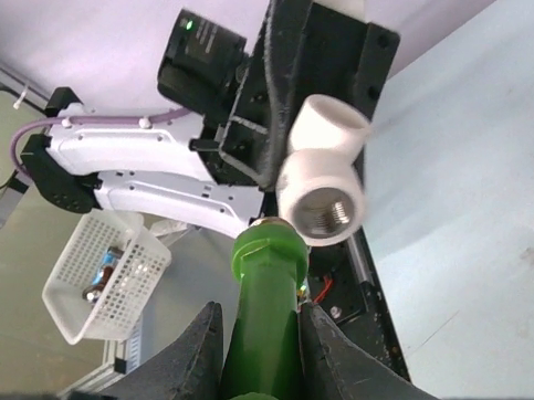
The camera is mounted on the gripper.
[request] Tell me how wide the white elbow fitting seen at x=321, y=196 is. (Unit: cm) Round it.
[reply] 3 cm.
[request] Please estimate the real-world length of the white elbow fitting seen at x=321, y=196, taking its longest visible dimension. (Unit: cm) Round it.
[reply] 7 cm.
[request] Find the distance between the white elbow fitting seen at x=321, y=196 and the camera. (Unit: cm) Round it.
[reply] 20 cm.
